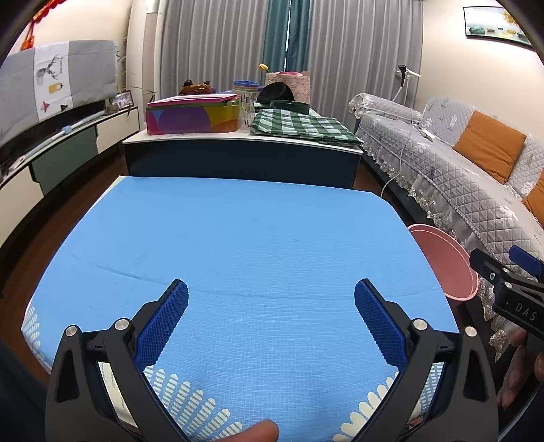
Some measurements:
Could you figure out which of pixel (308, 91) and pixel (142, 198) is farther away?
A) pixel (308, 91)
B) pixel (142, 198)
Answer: A
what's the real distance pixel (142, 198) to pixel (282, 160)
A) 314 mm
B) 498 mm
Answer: A
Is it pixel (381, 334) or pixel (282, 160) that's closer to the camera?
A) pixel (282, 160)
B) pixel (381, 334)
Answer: B
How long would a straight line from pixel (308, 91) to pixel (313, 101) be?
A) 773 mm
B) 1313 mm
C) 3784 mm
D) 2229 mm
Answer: B
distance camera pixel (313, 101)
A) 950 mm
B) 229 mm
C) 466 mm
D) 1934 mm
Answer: D
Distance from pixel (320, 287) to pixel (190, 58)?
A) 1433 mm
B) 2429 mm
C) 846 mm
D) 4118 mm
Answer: B
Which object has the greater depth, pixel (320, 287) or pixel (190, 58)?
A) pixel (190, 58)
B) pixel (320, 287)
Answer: A
